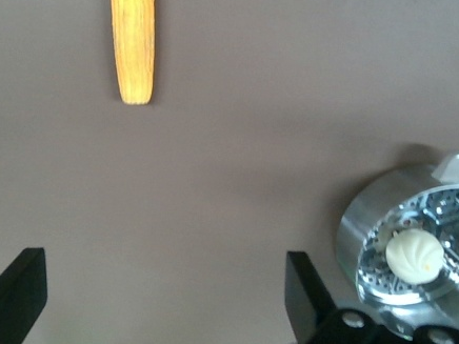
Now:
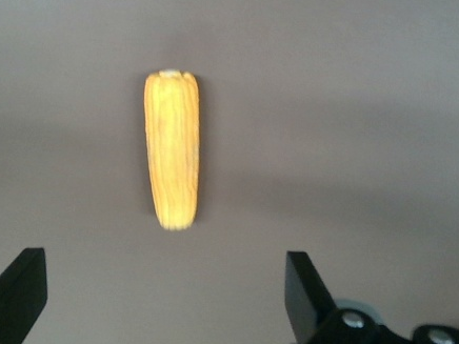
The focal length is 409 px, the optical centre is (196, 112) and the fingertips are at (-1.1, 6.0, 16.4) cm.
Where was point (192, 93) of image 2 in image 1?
out of view
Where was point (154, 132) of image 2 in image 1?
[119, 23]
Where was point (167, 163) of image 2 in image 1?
[130, 48]
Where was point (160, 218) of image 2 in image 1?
[124, 95]
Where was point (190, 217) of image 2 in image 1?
[147, 94]
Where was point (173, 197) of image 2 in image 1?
[134, 76]
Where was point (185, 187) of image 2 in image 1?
[144, 69]
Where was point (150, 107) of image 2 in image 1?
[115, 4]
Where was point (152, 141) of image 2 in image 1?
[117, 31]
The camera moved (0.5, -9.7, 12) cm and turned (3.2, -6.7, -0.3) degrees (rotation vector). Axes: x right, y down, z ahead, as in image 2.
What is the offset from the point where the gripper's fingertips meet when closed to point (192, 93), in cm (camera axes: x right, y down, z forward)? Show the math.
Same point in image 1: out of view, so can't triangulate
Depth: about 37.1 cm
Right of the camera = (x - centre x) * depth / focal length = (192 - 196) * 37.1 / 409 = -0.4 cm
Down from the camera = (y - centre y) * depth / focal length = (93 - 112) * 37.1 / 409 = -1.7 cm
Offset = (right, down, depth) - fingertips = (-0.4, -1.7, 37.1) - (-1.1, 6.0, 16.4) = (0.7, -7.7, 20.7) cm
Between the fingers? no
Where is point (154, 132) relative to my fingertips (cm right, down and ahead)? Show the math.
Same point in image 1: (119, 23)
Lens distortion: small
Without the rotation = (119, 23) rotated by (-3.2, 6.7, 0.3) degrees = (169, 48)
Disparity in y = 48 - 132 = -84 px
Pixels from centre = 48 - 112 = -64 px
Depth = (focal length * move down - pixels from centre * move ahead) / disparity = (409 * (-9.7) - (-64) * 12) / (-84) = (-3967.3 - (-768)) / (-84) = -3199.3 / (-84) = 38.1 cm
Right of the camera = (x - centre x) * depth / focal length = (154 - 196) * 38.1 / 409 = -3.9 cm
Down from the camera = (y - centre y) * depth / focal length = (132 - 112) * 38.1 / 409 = 1.9 cm
Offset = (right, down, depth) - fingertips = (-3.9, 1.9, 38.1) - (-1.1, 6.0, 16.4) = (-2.8, -4.1, 21.7) cm
Between the fingers? no
